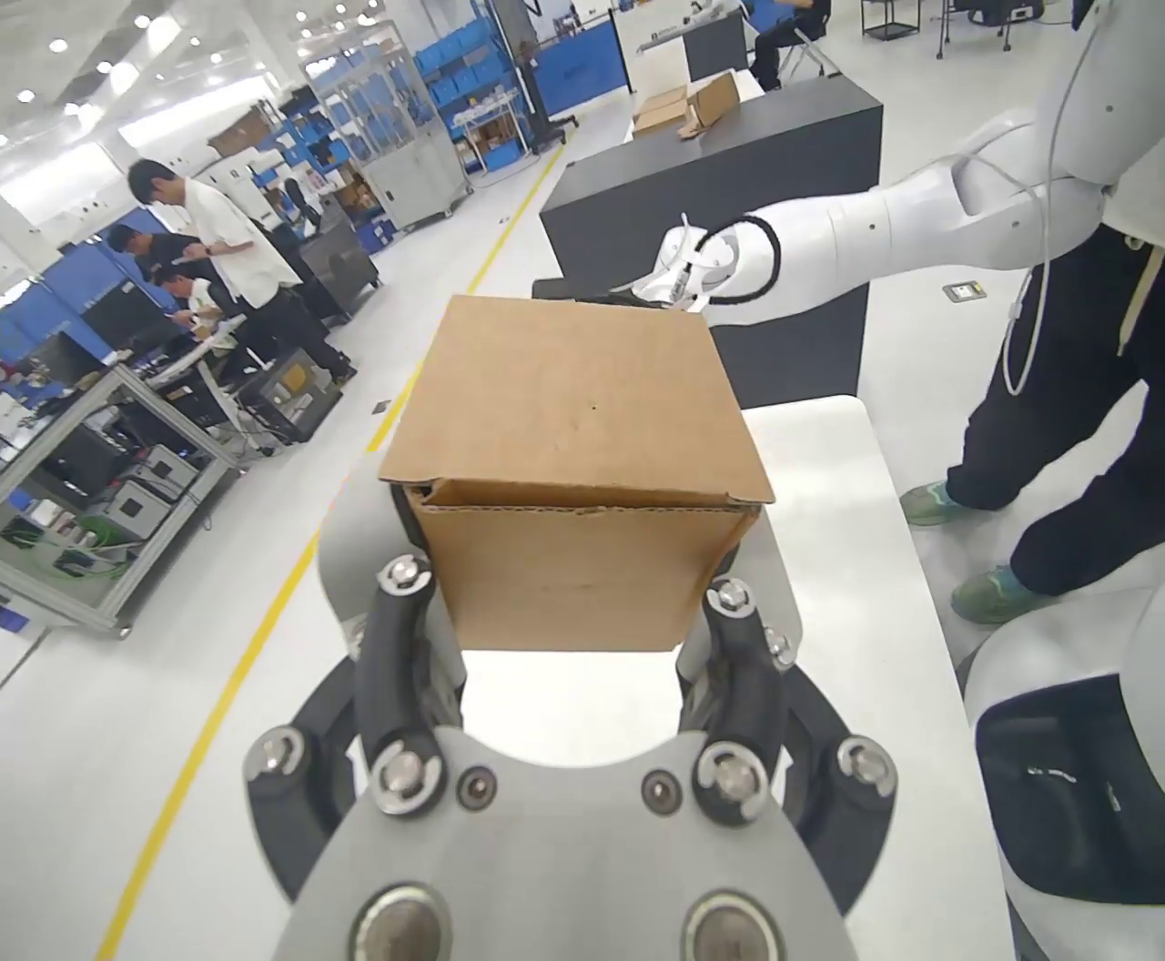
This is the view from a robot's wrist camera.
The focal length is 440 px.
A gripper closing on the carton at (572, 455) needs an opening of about 0.080 metres.
